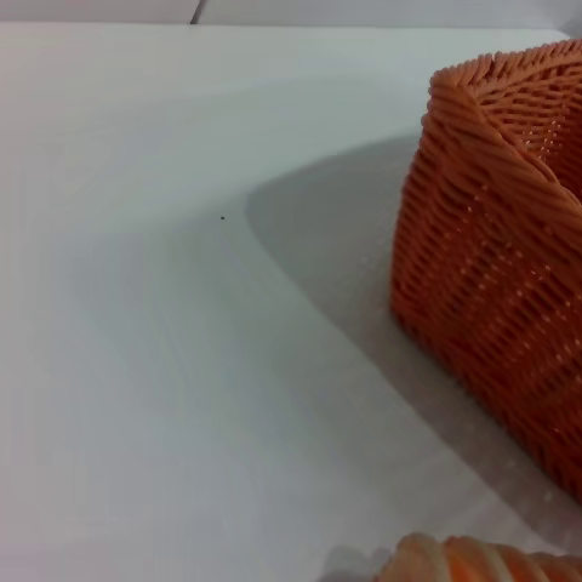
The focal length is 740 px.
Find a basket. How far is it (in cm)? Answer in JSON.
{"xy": [541, 304], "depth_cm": 23.8}
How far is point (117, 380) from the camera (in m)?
0.215
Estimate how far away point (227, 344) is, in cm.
24.6
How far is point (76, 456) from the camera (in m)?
0.193
